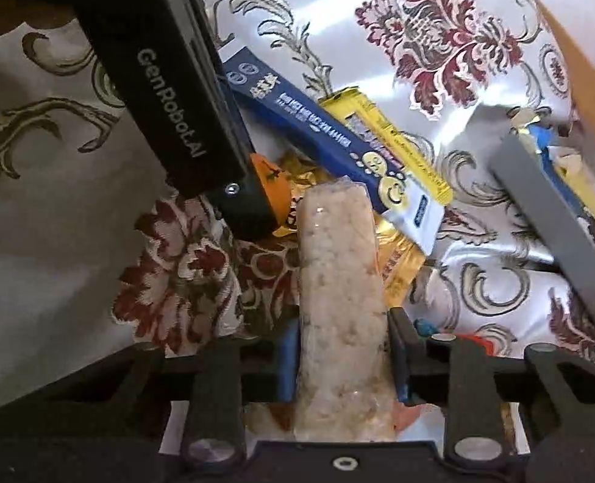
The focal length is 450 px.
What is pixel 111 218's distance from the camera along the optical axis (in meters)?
0.148

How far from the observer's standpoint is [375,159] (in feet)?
0.876

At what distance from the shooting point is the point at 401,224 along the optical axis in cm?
25.9

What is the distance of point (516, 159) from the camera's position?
33.9 centimetres

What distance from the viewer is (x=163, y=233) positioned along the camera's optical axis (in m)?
0.145

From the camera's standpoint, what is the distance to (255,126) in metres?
0.255

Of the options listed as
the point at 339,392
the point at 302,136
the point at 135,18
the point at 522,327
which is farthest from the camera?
the point at 522,327

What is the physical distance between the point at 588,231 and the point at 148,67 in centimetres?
47.3

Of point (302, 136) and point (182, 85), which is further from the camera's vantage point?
point (302, 136)

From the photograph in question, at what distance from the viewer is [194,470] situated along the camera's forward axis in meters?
0.056

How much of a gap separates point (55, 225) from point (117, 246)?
0.025m

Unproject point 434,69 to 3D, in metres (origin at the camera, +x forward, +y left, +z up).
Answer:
(0.370, -0.120, 0.152)

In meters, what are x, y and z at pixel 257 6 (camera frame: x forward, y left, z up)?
(0.264, 0.029, 0.150)

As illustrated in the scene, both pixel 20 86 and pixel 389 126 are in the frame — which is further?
pixel 389 126

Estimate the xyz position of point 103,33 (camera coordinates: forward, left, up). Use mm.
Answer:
(79, 40, 41)

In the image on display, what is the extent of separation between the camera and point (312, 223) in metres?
0.160

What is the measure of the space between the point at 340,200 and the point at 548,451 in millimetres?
127

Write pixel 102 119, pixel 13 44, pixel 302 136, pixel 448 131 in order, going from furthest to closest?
pixel 448 131, pixel 302 136, pixel 102 119, pixel 13 44

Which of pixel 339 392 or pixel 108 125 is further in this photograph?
pixel 108 125

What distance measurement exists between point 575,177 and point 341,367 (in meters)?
0.497

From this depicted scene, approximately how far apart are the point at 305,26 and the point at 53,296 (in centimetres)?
25.1

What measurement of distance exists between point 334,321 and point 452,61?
0.331 meters

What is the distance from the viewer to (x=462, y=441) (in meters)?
0.058
